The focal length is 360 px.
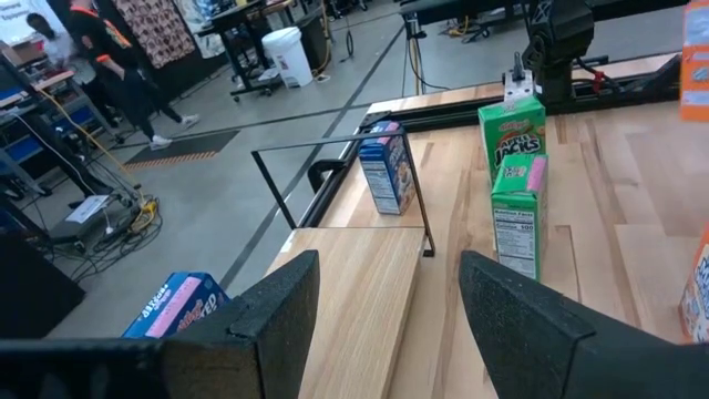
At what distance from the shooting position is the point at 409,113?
77.2cm

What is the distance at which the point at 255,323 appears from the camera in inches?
2.49

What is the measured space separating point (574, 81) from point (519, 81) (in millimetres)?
99

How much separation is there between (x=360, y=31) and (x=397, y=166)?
17.394 ft

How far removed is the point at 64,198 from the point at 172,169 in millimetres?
1082

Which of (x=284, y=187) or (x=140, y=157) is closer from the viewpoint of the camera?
(x=284, y=187)

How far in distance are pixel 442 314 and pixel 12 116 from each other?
3124 mm

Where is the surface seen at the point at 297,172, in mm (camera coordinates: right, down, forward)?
(-440, -223, 2629)

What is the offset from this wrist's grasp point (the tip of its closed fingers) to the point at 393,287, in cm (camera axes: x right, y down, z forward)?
(2.9, 7.1, 27.4)

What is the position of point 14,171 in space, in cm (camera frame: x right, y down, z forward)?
(-329.7, -30.4, 341.6)

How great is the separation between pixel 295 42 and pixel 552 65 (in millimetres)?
3926

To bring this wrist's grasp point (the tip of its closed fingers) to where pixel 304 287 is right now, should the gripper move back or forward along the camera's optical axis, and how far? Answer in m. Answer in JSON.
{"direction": "back", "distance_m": 0.024}

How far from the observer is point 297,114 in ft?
11.733

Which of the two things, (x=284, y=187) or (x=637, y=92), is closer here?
(x=637, y=92)

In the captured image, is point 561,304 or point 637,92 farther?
point 637,92

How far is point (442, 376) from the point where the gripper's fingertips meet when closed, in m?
0.281

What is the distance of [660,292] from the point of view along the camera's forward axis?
0.336 metres

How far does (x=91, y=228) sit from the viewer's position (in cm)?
280.6

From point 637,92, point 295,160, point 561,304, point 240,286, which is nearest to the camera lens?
point 561,304

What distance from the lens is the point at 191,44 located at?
17.319 ft

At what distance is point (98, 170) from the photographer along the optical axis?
11.319 feet

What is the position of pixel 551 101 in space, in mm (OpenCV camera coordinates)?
(337, -177, 620)

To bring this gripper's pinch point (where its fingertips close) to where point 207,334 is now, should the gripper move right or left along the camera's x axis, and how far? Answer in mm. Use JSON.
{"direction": "left", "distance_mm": 35}

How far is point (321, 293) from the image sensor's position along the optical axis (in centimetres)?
40.7

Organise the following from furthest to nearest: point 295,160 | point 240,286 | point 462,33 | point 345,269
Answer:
point 462,33 > point 295,160 > point 240,286 > point 345,269

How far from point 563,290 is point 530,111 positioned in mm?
212

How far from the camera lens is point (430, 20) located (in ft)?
3.474
